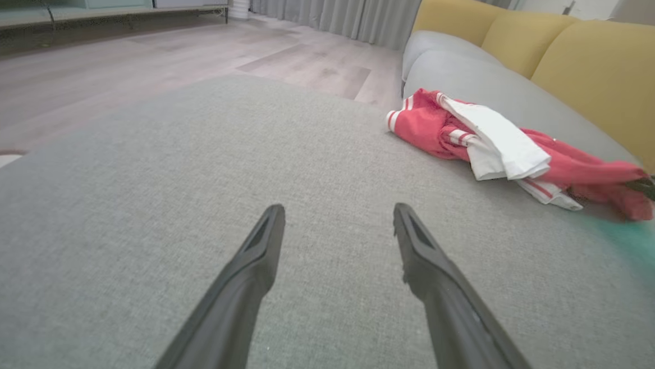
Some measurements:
Relative to point (167, 229), point (382, 32) is further back by 3148 mm.
Relative to the garment near (481, 141), point (426, 109) is further back by 62 mm.
Relative to point (140, 331), point (237, 15) is further back by 2777 mm.
Relative to point (303, 229), point (428, 181) is further back by 69 mm.
